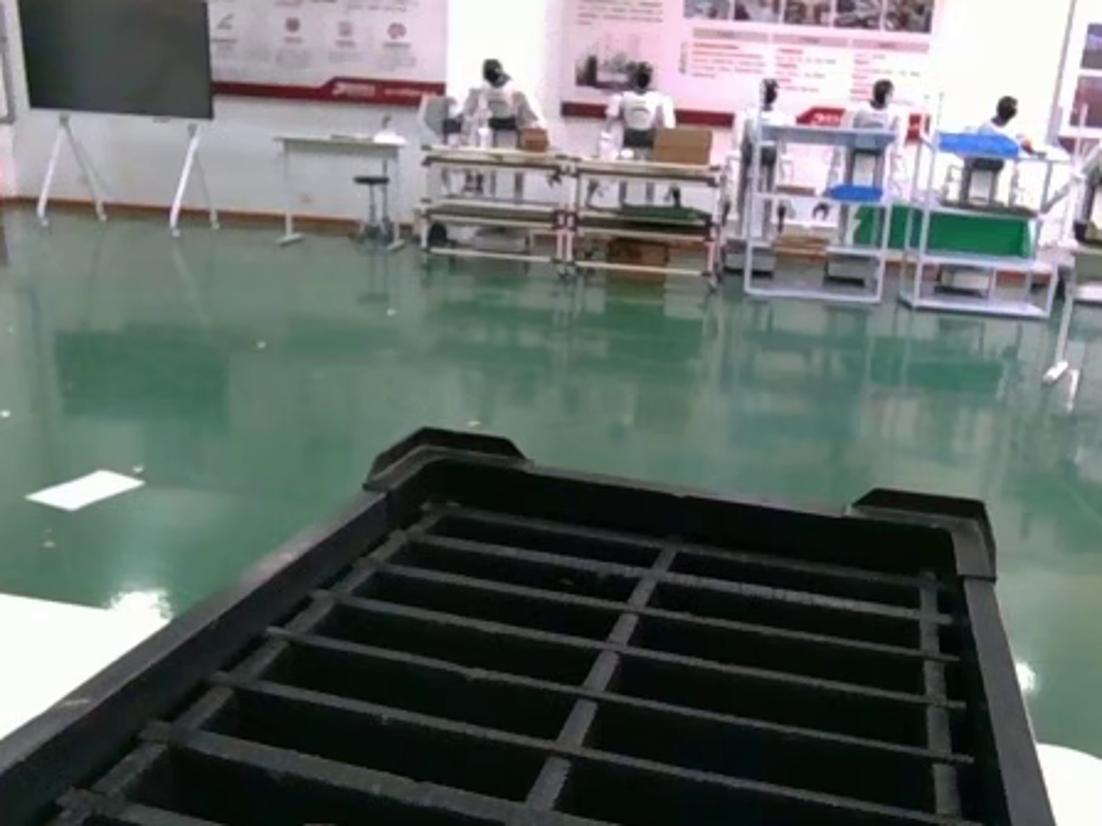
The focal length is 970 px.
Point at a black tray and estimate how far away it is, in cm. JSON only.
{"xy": [659, 755], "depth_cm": 39.0}
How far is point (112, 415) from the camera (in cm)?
329.2
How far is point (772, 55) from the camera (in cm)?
620.6
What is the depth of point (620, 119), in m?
6.140
